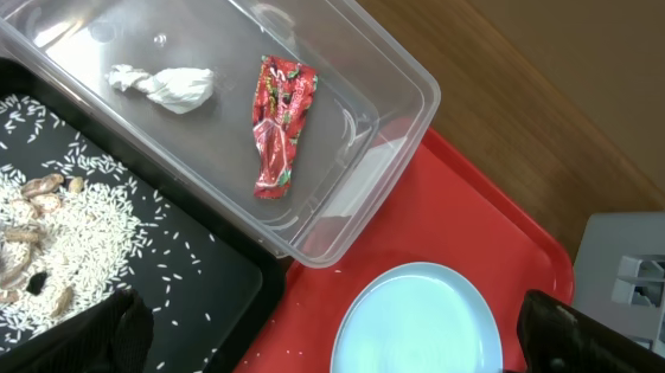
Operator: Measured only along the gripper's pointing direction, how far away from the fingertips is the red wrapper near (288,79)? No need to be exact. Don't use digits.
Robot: Twenty-nine centimetres.
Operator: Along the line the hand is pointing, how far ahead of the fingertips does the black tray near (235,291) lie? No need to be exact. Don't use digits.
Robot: Seventeen centimetres.
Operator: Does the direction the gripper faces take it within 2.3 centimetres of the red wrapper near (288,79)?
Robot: No.
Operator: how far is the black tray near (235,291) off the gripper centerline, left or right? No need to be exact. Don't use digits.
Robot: Eight centimetres to the left.
